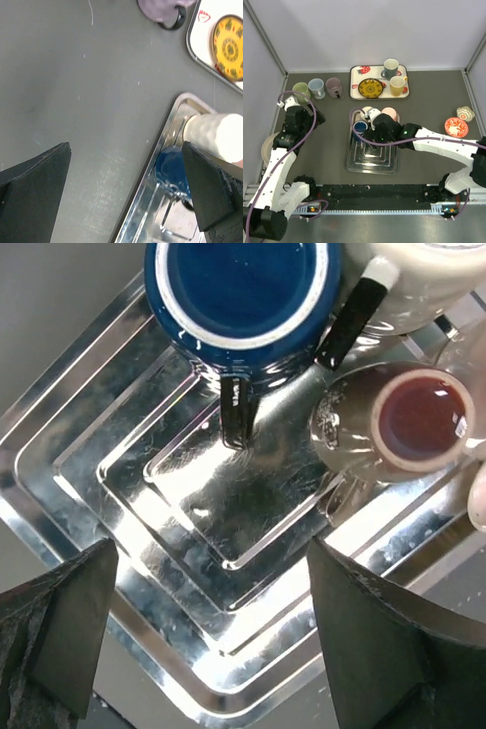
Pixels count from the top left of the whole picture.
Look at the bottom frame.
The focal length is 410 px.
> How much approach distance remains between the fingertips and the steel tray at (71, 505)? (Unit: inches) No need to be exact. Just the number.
4
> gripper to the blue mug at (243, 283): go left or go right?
right
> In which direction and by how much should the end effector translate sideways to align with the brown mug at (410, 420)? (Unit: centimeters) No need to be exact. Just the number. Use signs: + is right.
+8
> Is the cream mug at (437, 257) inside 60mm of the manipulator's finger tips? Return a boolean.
false
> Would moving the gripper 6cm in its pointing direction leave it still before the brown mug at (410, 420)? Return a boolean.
false
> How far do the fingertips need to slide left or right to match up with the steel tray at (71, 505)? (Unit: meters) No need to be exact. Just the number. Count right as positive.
-0.10
